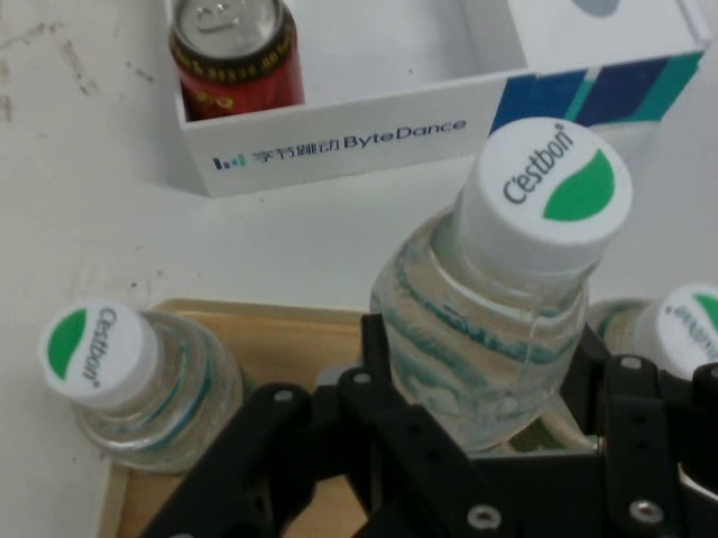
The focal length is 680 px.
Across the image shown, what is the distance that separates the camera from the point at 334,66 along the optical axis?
0.457 meters

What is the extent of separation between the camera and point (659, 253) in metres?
0.418

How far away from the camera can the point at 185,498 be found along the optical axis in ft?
0.353

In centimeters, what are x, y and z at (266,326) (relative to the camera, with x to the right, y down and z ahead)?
(-5.4, 3.4, 39.1)

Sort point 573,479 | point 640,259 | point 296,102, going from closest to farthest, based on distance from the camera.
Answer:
point 573,479, point 296,102, point 640,259

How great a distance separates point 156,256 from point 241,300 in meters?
0.059

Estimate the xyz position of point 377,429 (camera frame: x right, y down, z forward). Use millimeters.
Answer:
(3, 28, 116)

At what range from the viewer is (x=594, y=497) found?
0.107 meters

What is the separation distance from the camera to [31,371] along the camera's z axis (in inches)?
15.11

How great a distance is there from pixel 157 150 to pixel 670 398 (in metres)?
0.362

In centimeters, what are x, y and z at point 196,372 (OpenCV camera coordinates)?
(-5.7, 3.7, 23.7)

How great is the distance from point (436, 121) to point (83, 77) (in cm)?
23.8

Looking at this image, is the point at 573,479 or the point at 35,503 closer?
the point at 573,479

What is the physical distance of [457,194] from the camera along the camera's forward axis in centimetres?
42.7

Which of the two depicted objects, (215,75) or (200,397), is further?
(215,75)

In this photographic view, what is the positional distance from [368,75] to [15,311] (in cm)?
26.3

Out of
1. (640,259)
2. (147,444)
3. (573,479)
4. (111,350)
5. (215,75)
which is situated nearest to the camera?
(573,479)

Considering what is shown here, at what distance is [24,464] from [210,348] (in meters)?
0.186

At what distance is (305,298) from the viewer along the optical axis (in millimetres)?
401

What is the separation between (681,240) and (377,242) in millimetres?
187

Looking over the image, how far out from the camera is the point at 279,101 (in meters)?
0.358

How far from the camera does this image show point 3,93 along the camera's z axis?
447 millimetres

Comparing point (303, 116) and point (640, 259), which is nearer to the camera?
point (303, 116)
